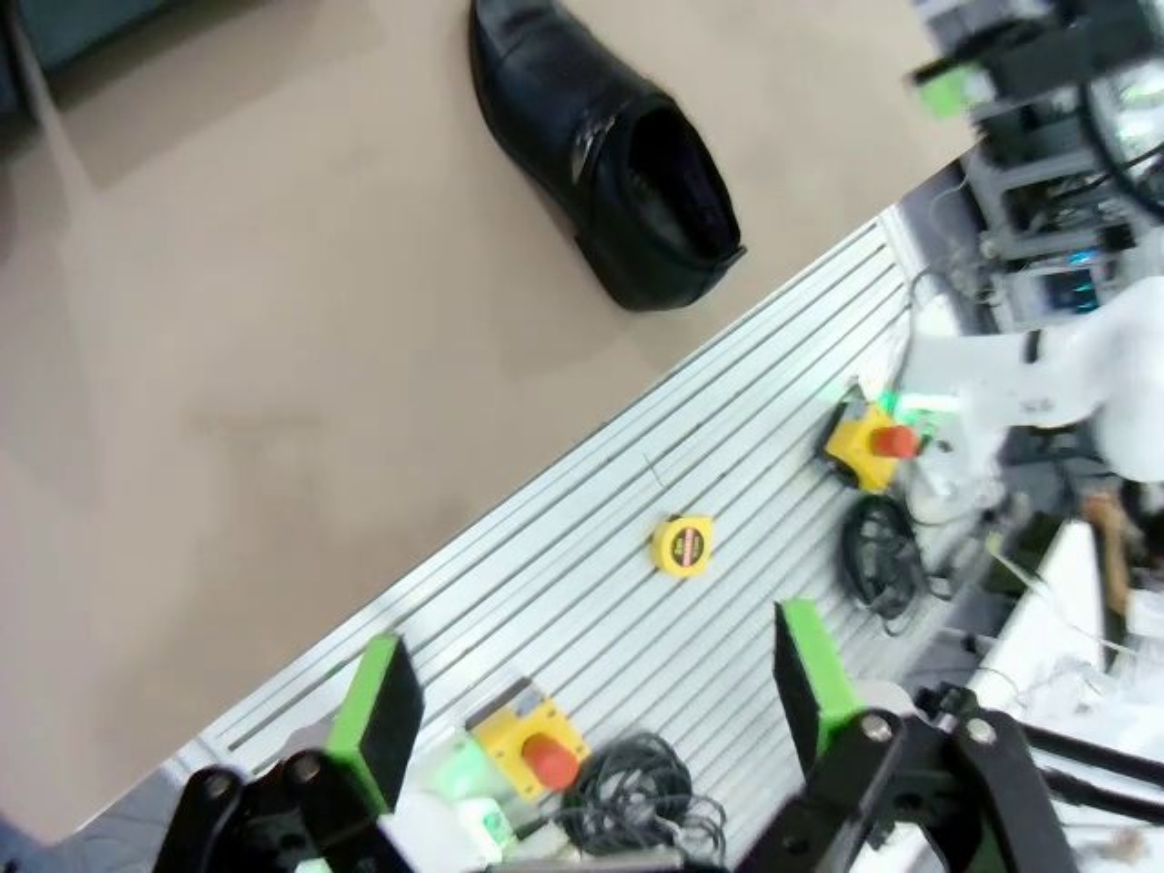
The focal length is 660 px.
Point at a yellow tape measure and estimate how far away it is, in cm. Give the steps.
Pixel: (684, 542)
Edges: (682, 515), (682, 577)
Size in the image = 577 - 515 = 62 px
Physical size ~ 6.0 cm
Depth = focal length * physical size / size in the image = 660 * 6.0 / 62 = 63.9 cm
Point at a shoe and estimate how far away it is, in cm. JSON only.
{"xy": [608, 153], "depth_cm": 36.5}
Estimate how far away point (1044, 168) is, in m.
1.81
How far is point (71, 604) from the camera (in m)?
0.30
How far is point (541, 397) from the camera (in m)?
0.43
